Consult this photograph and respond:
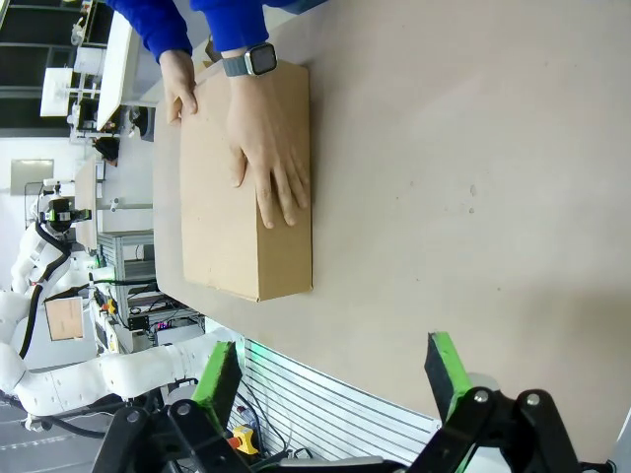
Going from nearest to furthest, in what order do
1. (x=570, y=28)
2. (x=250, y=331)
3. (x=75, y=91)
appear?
(x=570, y=28) → (x=250, y=331) → (x=75, y=91)

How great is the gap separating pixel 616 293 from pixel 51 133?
234.61 inches

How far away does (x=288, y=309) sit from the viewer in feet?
1.936

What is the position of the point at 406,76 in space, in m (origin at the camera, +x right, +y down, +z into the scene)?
(0.110, -0.205, 0.396)

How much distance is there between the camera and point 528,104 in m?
0.298

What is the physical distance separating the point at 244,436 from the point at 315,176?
2.676 ft

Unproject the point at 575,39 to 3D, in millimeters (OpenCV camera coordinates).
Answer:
(259, -204, 246)

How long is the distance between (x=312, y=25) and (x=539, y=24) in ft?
1.167

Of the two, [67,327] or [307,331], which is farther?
[67,327]

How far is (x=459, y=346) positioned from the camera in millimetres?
378

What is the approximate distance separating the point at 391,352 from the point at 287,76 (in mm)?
414

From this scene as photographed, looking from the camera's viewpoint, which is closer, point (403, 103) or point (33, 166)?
point (403, 103)

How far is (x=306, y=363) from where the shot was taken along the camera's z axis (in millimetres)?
572

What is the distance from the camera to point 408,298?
424 mm

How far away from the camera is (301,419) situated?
2.690 ft

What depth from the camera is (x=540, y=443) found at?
0.224 ft

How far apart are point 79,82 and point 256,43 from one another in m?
5.353

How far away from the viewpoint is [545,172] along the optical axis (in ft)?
0.970

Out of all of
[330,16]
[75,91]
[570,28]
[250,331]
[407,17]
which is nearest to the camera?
[570,28]

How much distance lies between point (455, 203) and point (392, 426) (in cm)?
46.3

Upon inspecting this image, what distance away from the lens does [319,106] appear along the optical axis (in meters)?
0.499

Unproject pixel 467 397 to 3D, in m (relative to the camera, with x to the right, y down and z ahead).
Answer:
(0.045, 0.046, 0.093)

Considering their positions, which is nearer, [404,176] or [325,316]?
[404,176]
